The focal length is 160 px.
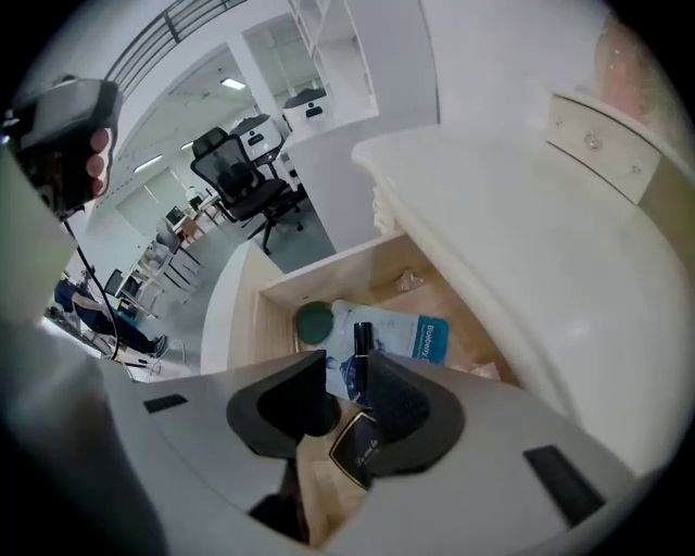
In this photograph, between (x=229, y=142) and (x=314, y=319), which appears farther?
(x=229, y=142)

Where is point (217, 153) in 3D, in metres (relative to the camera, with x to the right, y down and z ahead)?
(-1.214, -1.133, 1.090)

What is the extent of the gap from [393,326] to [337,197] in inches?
24.18

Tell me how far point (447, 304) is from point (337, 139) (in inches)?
23.82

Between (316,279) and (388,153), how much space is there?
17.0 centimetres

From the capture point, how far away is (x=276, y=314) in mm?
198

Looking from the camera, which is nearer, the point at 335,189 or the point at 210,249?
the point at 335,189

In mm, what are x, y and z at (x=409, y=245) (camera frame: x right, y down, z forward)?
(73, -33, 184)

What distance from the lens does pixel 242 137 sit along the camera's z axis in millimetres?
1197

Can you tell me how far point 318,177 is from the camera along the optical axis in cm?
57.5

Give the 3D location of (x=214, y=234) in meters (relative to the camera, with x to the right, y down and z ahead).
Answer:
(-2.344, -0.715, 2.399)

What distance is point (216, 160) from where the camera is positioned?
1111 millimetres

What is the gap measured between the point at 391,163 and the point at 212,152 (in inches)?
74.49

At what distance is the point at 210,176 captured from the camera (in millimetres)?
1138

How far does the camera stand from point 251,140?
1263 millimetres

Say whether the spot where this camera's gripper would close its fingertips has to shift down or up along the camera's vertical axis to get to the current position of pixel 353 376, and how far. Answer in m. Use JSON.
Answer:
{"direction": "down", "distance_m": 0.063}

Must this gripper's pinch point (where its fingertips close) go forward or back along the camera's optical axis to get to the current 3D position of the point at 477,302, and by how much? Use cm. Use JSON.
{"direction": "back", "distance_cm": 4.0}

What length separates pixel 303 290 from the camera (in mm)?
201

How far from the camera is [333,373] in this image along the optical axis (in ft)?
0.58

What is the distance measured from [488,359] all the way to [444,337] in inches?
2.30

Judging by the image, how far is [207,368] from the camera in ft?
0.37

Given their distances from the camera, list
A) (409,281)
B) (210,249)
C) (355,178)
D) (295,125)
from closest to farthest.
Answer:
(409,281) → (355,178) → (295,125) → (210,249)

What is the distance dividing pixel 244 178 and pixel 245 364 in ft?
5.99

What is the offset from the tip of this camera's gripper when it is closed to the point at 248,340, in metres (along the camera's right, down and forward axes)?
(-0.091, 0.012, 0.035)

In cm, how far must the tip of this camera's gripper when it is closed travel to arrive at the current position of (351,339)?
9.5

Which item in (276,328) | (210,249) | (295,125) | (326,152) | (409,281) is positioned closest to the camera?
(276,328)

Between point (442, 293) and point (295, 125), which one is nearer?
point (442, 293)
